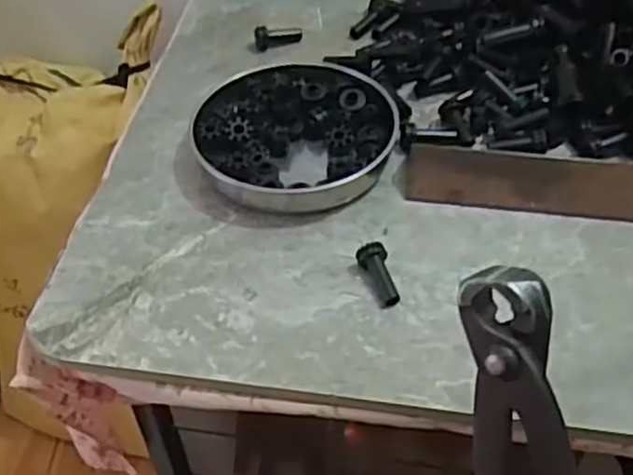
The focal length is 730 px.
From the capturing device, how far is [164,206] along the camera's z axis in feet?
1.598

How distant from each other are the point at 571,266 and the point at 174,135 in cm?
28.7

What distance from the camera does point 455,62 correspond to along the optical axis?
55.7 centimetres

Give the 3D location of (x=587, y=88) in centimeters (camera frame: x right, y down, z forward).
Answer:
(18.5, -10.2, 51.1)

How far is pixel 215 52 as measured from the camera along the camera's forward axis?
61.2 centimetres

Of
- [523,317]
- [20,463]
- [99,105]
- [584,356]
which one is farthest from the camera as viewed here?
[20,463]

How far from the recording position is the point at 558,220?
470mm

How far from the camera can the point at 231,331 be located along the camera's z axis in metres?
0.414

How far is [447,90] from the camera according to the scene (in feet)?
1.799

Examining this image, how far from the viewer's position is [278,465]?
1.168 m

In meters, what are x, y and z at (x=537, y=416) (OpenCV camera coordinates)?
(0.064, 0.052, 0.217)

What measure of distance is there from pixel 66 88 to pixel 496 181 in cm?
65.9

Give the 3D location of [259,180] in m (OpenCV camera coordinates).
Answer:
(-0.038, -0.038, 0.482)

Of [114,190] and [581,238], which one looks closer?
[581,238]

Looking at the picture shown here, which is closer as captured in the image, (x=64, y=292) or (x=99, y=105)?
(x=64, y=292)

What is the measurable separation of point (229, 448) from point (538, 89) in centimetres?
88.4

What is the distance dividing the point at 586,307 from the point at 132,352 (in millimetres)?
256

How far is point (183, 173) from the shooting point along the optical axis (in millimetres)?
513

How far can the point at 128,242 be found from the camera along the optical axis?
0.466 meters

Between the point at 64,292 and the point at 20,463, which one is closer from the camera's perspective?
the point at 64,292

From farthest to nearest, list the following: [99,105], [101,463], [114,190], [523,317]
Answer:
[99,105] → [101,463] → [114,190] → [523,317]

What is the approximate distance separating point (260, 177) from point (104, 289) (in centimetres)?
12.4

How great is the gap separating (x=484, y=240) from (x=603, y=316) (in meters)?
0.082
